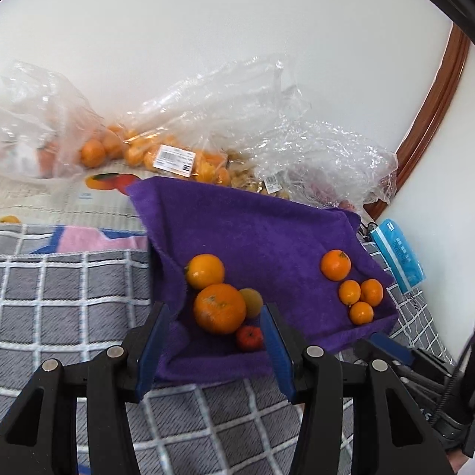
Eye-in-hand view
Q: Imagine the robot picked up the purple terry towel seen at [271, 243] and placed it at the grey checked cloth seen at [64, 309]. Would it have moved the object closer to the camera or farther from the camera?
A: closer
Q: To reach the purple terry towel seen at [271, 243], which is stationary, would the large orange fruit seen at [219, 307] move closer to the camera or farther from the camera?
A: farther
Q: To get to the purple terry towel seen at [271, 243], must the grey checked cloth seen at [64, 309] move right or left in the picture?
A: right
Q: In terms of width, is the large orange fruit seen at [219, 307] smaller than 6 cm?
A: Yes
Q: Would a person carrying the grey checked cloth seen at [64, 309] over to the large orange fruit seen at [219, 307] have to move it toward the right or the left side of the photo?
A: right
